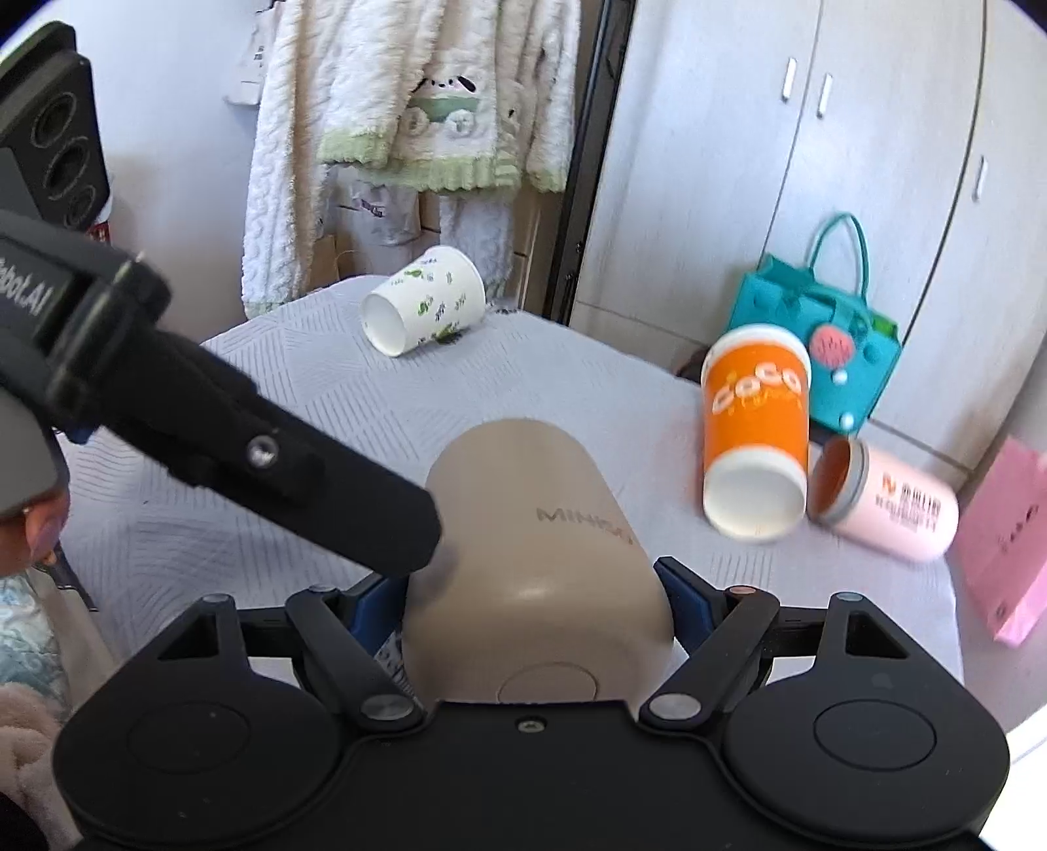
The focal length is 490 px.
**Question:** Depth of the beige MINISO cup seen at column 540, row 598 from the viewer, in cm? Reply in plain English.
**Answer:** Measured from the camera, the beige MINISO cup seen at column 540, row 598 is 9.9 cm away.

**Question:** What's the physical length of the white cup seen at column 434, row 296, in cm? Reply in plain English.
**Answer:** Physically, the white cup seen at column 434, row 296 is about 10.0 cm in length.

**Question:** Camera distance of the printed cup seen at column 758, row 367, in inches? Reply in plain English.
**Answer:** The depth of the printed cup seen at column 758, row 367 is 11.3 in.

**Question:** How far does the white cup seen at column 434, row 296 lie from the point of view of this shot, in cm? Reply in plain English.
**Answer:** From where the picture was taken, the white cup seen at column 434, row 296 is about 34.2 cm away.

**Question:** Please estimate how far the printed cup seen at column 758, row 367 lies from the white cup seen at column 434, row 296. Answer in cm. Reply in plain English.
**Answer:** A straight line from the printed cup seen at column 758, row 367 to the white cup seen at column 434, row 296 would be 23.3 cm long.

